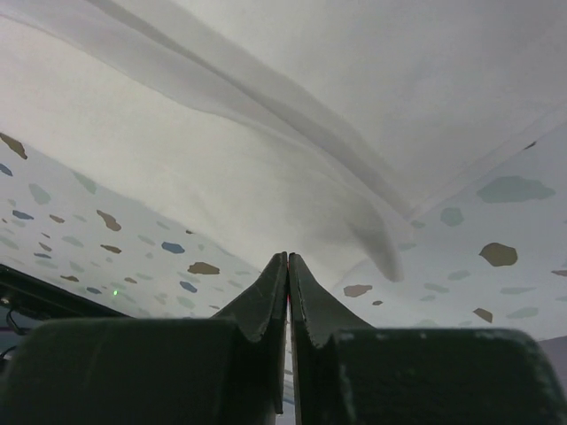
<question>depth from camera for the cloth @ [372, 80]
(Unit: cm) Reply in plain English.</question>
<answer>Maybe 10.9 cm.</answer>
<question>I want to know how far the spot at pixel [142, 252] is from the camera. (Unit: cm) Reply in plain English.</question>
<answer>Looks like 23.5 cm.</answer>
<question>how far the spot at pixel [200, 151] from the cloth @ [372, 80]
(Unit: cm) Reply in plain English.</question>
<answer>~7.7 cm</answer>
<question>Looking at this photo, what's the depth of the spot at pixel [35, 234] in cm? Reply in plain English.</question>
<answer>25.0 cm.</answer>
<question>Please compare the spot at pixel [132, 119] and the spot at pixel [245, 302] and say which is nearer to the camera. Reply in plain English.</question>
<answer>I'd say the spot at pixel [245, 302].</answer>
